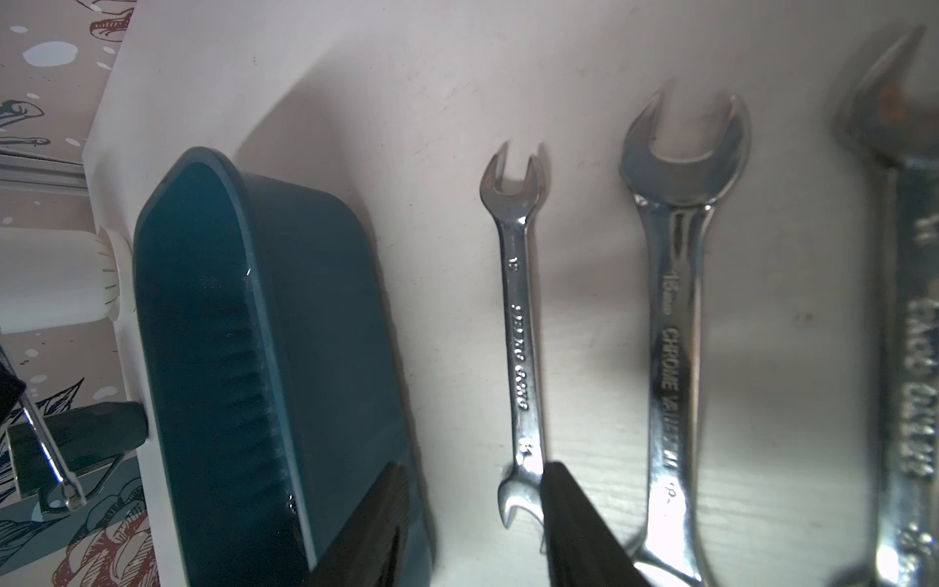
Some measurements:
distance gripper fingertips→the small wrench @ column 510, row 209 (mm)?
Looks like 89 mm.
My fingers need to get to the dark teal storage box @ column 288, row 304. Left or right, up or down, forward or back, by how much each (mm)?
It needs 69 mm to the left, 29 mm up and 45 mm forward.
